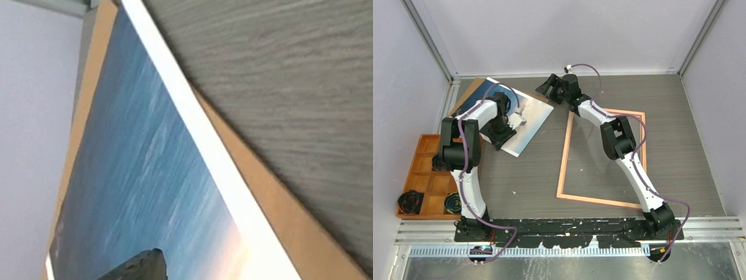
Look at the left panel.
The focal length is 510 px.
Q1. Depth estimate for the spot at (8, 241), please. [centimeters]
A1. 59

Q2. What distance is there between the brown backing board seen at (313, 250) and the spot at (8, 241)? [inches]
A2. 19

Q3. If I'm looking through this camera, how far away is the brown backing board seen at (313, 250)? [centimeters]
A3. 18

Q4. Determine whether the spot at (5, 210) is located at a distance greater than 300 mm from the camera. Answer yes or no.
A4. yes

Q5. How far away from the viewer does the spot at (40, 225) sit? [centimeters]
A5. 60

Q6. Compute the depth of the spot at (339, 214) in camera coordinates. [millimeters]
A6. 169

